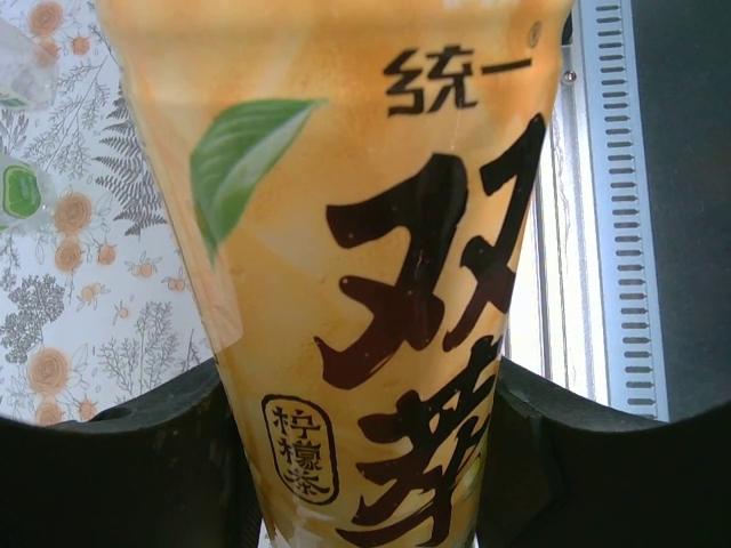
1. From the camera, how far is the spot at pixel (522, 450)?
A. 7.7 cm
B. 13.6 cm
A
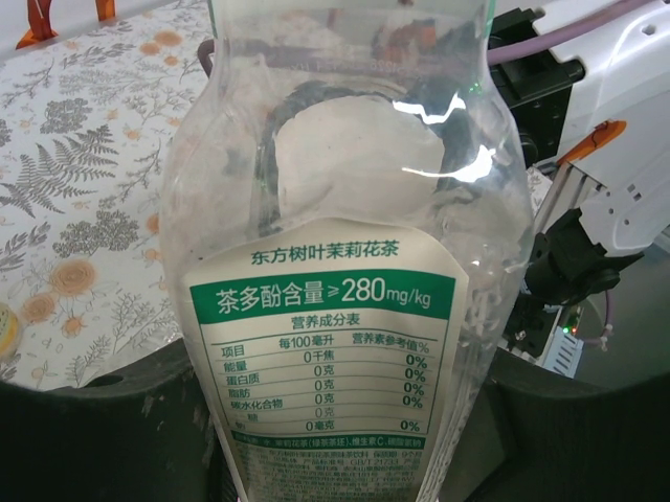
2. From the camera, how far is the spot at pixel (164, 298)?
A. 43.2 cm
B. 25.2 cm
A
